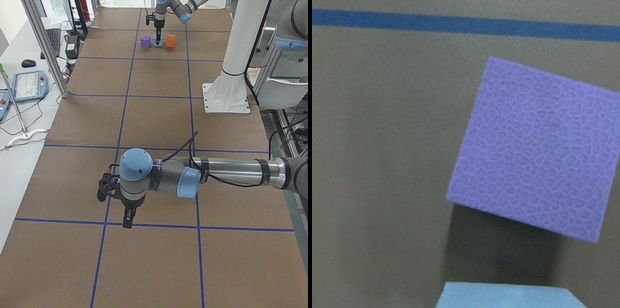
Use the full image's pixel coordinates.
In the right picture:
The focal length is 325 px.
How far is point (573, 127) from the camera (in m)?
0.128
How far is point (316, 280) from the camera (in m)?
0.181
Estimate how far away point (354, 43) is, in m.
0.194
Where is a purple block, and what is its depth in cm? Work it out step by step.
Position in the image: (542, 148)
Edge pixels: (467, 128), (615, 171)
Apparent span = √((615 − 467)² + (171 − 128)²) = 154 px
Real span ≈ 6.0 cm
Depth = focal length × real span ÷ apparent span = 325 × 6.0 ÷ 154 = 12.7 cm
